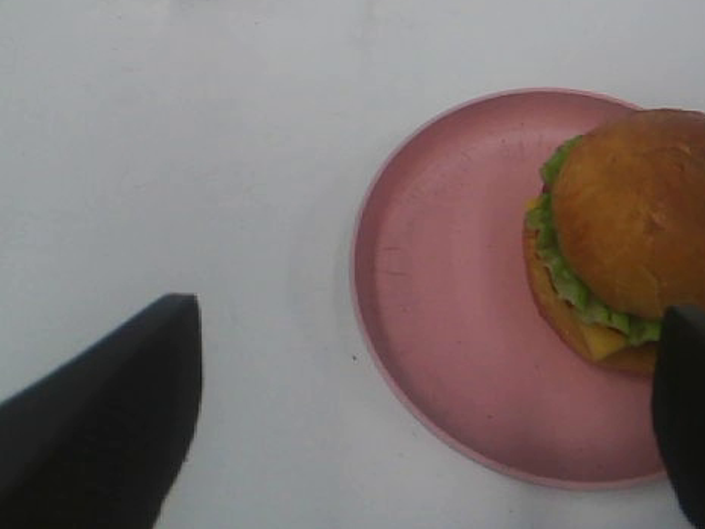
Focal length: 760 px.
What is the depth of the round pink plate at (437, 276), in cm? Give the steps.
Actual span ~ 19.3 cm
Edges: (486, 97), (514, 473)
Span in pixels = sqrt((514 - 486)**2 + (473 - 97)**2) = 377 px
Depth = focal length * actual span / span in pixels = 760 * 19.3 / 377 = 38.9 cm
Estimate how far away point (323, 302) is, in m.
0.385
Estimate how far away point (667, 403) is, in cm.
11.1
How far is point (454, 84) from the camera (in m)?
0.461
